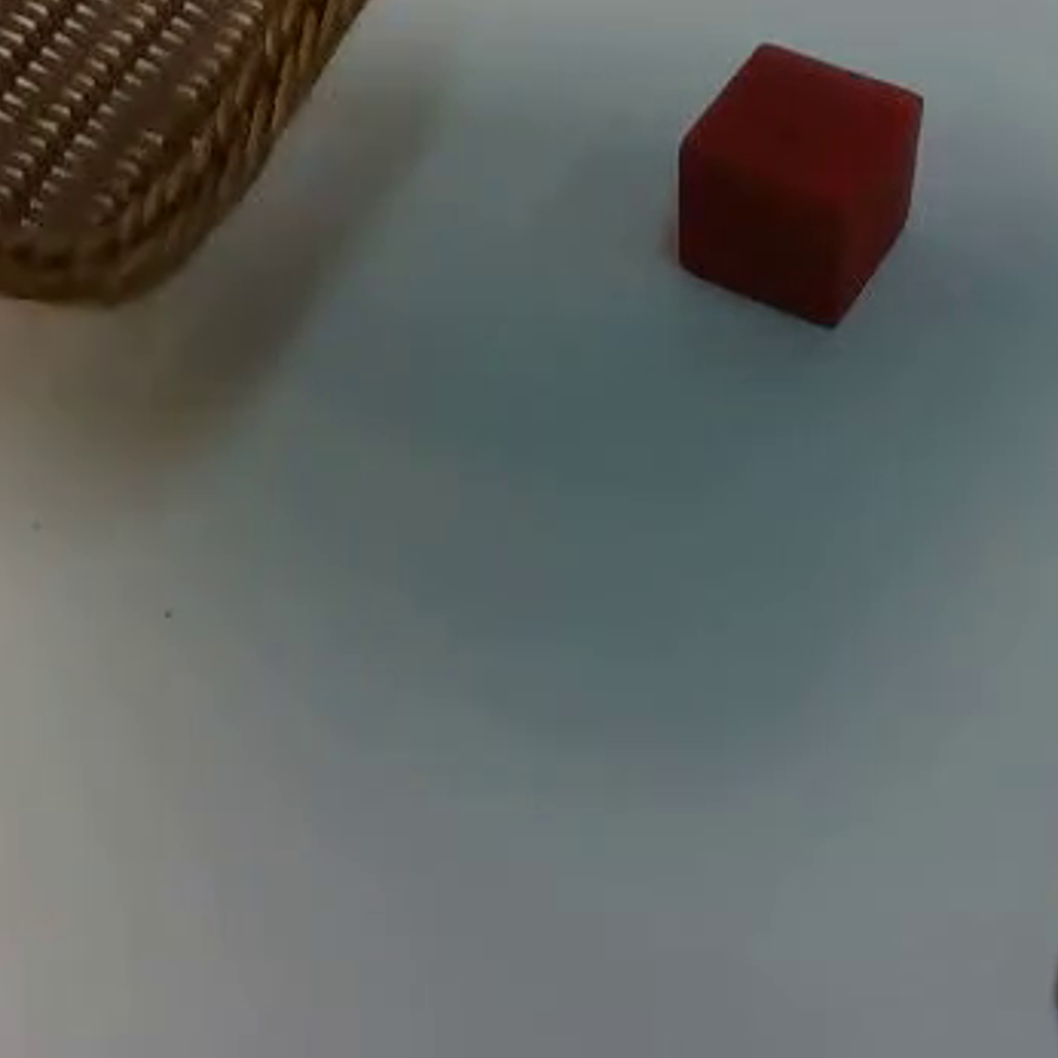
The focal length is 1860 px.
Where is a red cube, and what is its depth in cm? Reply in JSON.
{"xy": [796, 169], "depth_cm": 48.2}
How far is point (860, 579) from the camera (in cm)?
45.9
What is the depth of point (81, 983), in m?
0.404
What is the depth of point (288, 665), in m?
0.453
